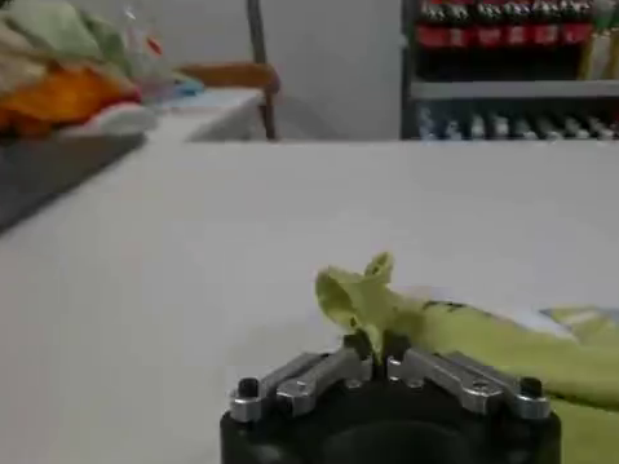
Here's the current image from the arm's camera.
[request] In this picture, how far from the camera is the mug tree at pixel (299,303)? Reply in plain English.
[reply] This photo doesn't show any mug tree.
